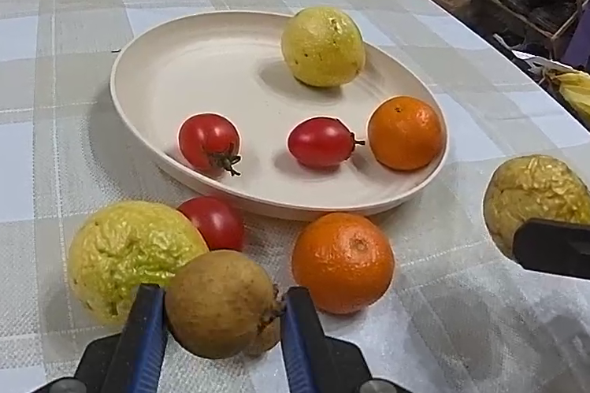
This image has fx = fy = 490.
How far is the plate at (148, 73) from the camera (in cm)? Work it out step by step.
Physical size ≈ 22.5 cm
Edges: (114, 62), (442, 173)
Apparent size = √((442 − 114)² + (173 − 62)²) = 346 px
Distance from the camera = focal length × physical size ÷ apparent size = 490 × 22.5 ÷ 346 = 31.9 cm
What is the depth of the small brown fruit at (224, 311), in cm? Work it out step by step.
Physical size ≈ 2.6 cm
Edges: (218, 250), (229, 357)
Apparent size = √((229 − 218)² + (357 − 250)²) = 108 px
Distance from the camera = focal length × physical size ÷ apparent size = 490 × 2.6 ÷ 108 = 11.8 cm
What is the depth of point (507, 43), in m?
1.642
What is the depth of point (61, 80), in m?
0.344
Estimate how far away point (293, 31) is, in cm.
34.3
